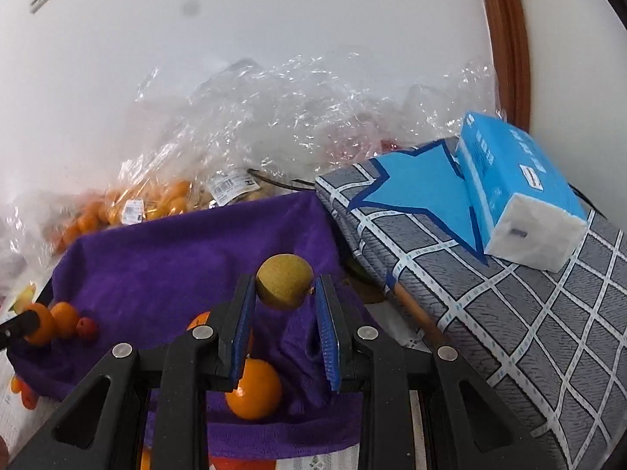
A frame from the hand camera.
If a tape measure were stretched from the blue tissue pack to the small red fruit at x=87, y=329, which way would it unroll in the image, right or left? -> left
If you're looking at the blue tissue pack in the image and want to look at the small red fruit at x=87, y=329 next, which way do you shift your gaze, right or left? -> left
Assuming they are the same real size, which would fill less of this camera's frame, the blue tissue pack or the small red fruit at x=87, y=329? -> the small red fruit
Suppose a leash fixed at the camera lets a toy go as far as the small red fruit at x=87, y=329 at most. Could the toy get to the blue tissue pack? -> yes
